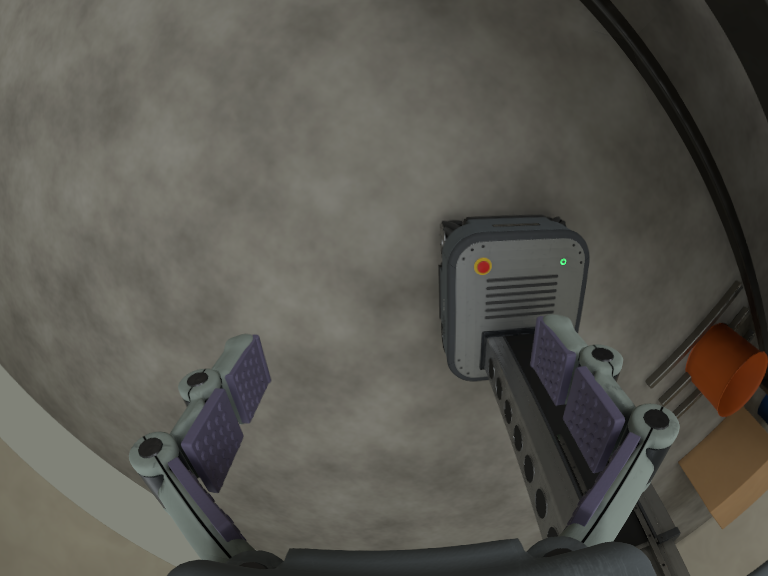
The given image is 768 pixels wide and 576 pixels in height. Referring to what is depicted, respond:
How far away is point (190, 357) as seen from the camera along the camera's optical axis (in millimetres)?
1345

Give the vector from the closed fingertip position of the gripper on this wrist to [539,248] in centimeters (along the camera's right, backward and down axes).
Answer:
(40.0, -75.2, -12.7)

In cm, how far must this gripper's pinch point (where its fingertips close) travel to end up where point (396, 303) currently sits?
109.6

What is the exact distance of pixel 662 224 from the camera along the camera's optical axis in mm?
1092

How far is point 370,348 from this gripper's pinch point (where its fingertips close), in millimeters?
1186

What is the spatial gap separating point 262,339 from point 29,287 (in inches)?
53.73

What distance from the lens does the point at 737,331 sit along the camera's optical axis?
1.292 meters

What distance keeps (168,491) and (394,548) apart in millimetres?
2503

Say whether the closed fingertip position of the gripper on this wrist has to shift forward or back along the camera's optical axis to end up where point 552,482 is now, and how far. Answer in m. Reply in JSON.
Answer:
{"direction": "forward", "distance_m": 0.383}

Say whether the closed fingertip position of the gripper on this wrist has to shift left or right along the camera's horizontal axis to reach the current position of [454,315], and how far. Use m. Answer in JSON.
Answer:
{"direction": "right", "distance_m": 0.185}

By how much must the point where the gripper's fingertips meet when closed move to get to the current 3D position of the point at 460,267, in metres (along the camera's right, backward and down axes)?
(0.189, -0.776, -0.076)

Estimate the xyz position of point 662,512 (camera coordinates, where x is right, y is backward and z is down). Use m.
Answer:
(0.464, -0.399, 0.374)

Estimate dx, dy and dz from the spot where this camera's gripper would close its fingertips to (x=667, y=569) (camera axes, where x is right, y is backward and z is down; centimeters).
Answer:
(41.3, -16.5, 39.1)

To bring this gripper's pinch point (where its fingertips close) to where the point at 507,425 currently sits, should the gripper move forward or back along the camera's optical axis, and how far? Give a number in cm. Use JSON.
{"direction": "forward", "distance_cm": 64.4}

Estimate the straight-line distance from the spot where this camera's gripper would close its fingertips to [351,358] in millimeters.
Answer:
1218

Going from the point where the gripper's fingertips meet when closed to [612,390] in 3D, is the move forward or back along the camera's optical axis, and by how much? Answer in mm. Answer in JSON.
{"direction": "back", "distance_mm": 52}

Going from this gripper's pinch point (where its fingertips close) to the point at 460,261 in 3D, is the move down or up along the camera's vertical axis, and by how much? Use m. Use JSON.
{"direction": "up", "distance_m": 0.091}

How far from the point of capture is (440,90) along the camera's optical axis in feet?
3.130

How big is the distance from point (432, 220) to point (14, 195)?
6.236ft

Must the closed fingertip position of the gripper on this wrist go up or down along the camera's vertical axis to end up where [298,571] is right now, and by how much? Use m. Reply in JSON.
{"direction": "down", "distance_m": 0.018}
